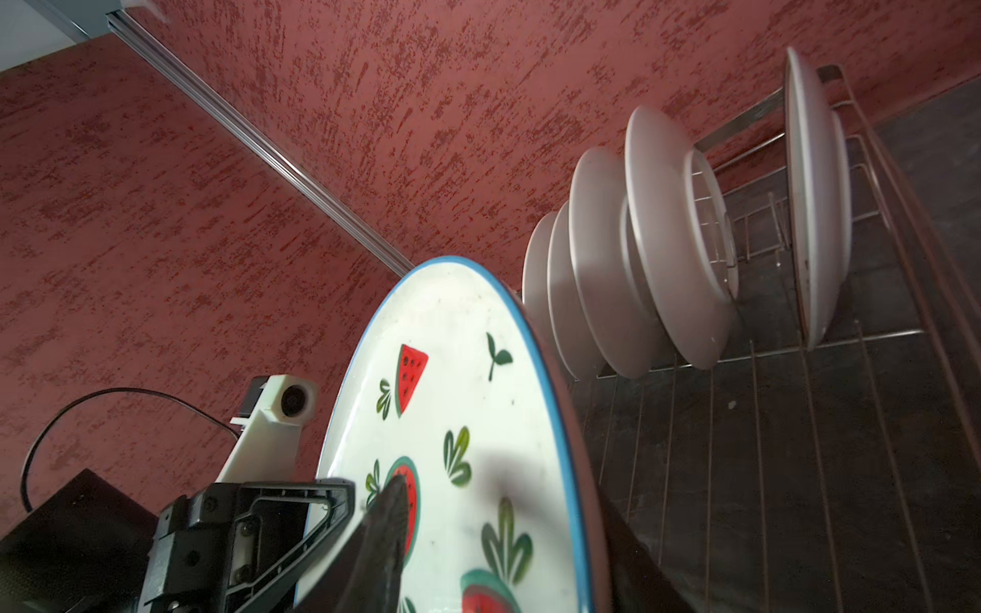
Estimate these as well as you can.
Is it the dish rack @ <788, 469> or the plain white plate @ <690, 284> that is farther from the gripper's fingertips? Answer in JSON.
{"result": "dish rack"}
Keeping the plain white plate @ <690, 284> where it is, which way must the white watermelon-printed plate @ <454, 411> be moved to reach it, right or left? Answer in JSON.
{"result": "right"}
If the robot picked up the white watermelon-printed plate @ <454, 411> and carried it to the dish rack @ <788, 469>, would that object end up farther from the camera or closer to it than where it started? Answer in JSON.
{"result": "farther"}
